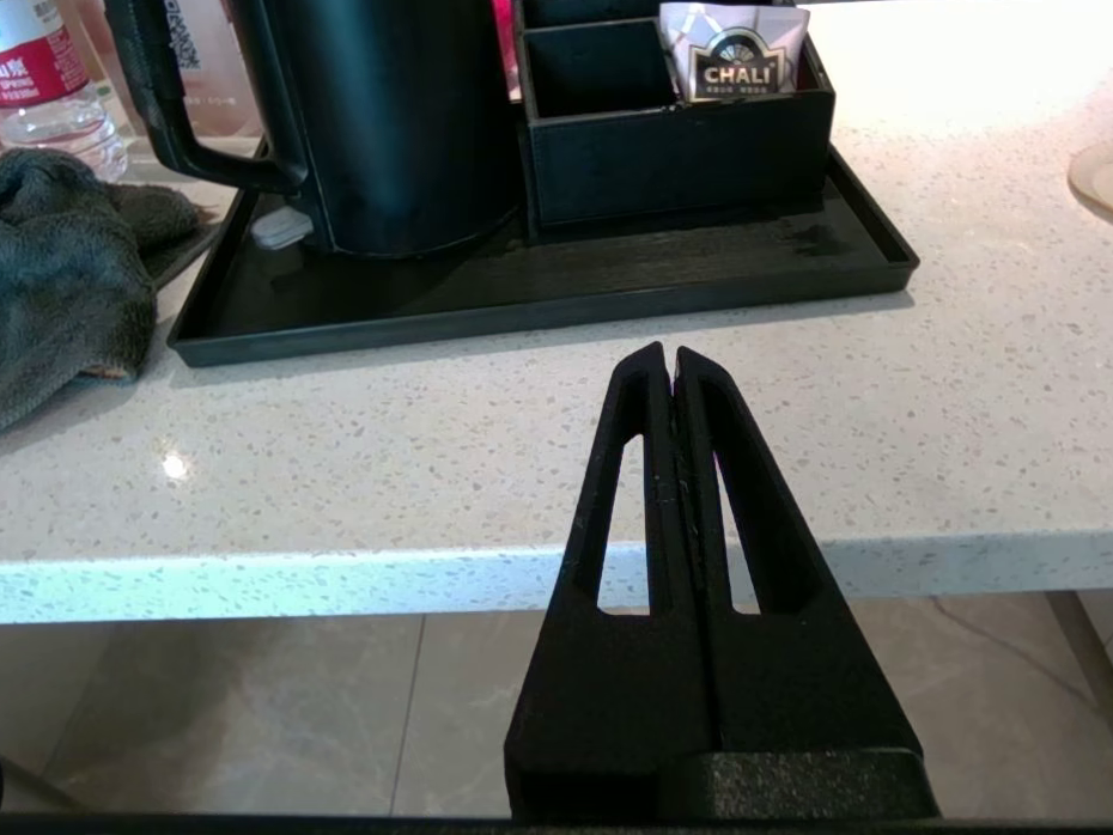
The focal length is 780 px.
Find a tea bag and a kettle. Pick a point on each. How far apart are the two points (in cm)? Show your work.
Tea bag: pixel (731, 43), depth ≈ 42.1 cm
Kettle: pixel (370, 47), depth ≈ 34.9 cm
Offset in the image plane ≈ 17.9 cm
Depth offset = 42.1 - 34.9 = 7.2 cm
Straight-line distance = √(offset in the image plane² + depth offset²) = √(17.9² + 7.2²) = 19.3 cm
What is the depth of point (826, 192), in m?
0.446
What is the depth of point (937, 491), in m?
0.293
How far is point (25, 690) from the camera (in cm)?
114.0
